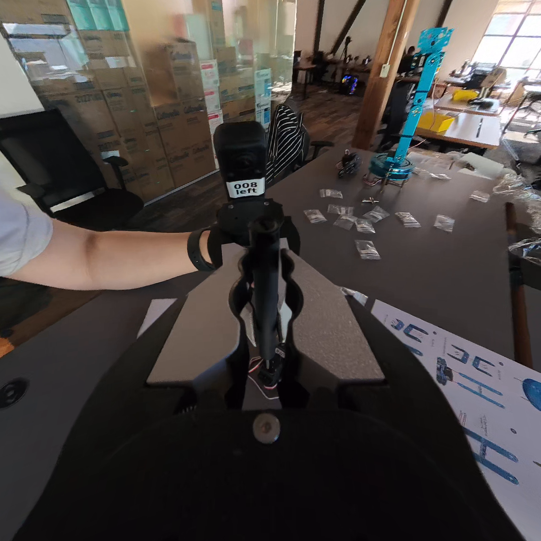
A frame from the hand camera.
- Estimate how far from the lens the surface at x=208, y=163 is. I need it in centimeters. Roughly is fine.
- That's 305 cm.
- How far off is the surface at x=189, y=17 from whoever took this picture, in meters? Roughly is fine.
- The depth is 2.16 m.
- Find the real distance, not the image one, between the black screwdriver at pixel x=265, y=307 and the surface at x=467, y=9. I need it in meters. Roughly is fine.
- ~8.51 m
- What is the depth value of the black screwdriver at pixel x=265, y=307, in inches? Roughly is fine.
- Approximately 6 in.
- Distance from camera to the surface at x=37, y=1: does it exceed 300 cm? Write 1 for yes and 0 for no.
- 0
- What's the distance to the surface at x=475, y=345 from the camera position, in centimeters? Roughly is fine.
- Looks like 34 cm.
